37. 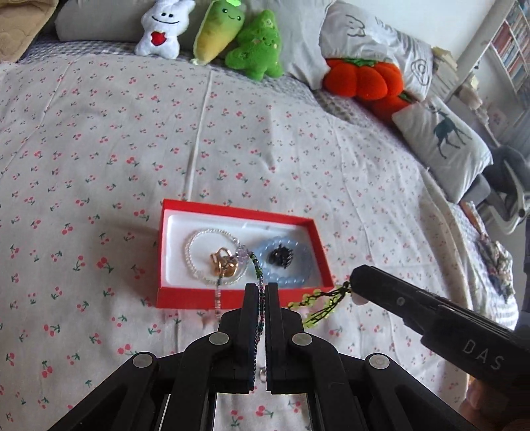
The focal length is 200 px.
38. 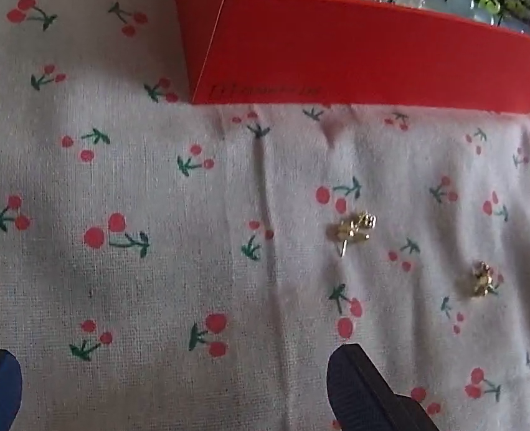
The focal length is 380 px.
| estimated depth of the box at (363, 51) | 14.8cm |
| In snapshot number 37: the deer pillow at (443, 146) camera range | 67.2cm |
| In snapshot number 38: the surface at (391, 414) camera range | 8.4cm |
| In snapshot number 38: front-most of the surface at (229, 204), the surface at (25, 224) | The surface at (25, 224) |
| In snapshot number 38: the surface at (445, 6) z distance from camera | 16.9cm |
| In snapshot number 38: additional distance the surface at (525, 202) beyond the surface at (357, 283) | 3.8cm |
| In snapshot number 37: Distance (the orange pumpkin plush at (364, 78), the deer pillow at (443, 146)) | 38.0cm |
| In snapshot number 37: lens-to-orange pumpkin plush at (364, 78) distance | 68.0cm |
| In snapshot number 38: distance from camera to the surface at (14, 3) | 14.8cm |
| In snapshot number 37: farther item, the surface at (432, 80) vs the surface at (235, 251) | The surface at (432, 80) |
